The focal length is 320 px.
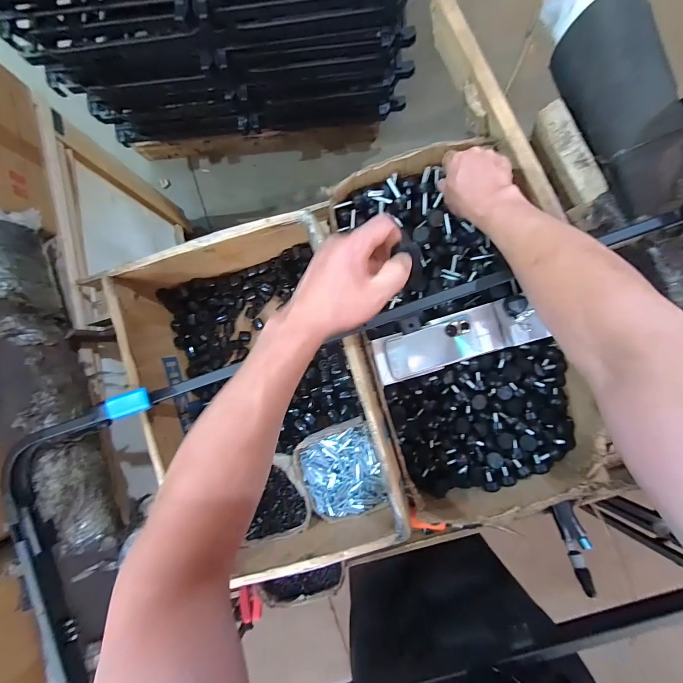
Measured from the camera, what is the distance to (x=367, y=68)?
3.346 ft

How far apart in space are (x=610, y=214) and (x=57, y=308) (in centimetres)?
95.7

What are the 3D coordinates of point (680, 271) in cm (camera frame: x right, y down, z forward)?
(46.7, -9.7, 44.6)

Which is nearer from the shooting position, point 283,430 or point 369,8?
point 283,430

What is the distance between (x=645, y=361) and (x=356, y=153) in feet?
4.57

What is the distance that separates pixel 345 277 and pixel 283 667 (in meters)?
1.90

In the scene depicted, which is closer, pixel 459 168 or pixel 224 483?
pixel 224 483

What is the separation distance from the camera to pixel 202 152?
52.33 inches

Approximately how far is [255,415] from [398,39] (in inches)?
43.03

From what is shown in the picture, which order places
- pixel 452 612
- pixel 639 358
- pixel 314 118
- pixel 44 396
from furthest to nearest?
pixel 314 118, pixel 452 612, pixel 44 396, pixel 639 358

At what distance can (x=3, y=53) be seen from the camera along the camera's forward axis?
79.9 centimetres

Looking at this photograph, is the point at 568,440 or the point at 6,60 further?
the point at 6,60

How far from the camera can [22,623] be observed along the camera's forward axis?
1.604 ft

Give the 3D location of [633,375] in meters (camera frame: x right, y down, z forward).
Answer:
(0.227, 0.027, 0.251)

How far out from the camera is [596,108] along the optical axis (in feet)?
1.60

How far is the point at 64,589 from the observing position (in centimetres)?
48.5

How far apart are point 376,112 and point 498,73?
0.59 m

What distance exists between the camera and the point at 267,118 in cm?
115.0

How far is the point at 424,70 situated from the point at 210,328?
1.18 metres

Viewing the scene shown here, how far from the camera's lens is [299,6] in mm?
830

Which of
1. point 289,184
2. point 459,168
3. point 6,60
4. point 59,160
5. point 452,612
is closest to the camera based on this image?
point 459,168

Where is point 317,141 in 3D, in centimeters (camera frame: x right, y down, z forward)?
(-9.5, -80.5, 130.3)

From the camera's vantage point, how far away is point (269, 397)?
300 millimetres
